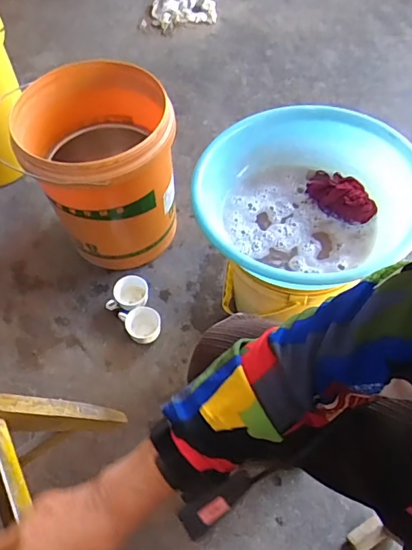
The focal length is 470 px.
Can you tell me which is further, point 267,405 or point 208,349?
point 208,349

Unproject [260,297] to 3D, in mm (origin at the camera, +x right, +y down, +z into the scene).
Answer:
(96, 40, 833)

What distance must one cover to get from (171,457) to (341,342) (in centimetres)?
17.4

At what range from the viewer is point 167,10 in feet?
5.421

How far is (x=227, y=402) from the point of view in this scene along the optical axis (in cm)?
38.8

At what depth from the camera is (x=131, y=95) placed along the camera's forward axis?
997 mm

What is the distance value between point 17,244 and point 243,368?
0.899m

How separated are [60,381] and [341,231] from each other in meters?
0.619

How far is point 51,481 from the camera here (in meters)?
0.866

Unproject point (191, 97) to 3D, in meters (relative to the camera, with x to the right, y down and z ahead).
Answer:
(-0.044, -0.530, 1.439)

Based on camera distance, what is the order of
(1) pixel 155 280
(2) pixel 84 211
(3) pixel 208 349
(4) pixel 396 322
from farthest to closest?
(1) pixel 155 280
(2) pixel 84 211
(3) pixel 208 349
(4) pixel 396 322

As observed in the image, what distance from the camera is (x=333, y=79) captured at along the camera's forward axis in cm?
143.0

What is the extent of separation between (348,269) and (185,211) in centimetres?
53.3

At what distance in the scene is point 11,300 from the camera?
1.067m

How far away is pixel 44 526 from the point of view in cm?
39.0

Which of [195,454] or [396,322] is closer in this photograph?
[396,322]

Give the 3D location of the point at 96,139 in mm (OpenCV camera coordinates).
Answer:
(-240, -297, 1053)

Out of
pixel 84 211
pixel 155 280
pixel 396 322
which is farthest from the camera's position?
pixel 155 280

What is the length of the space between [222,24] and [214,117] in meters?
0.483

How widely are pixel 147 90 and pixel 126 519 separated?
32.20 inches

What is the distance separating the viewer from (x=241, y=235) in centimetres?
78.9

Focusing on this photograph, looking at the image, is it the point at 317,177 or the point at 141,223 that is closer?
the point at 317,177

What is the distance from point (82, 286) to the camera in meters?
1.080
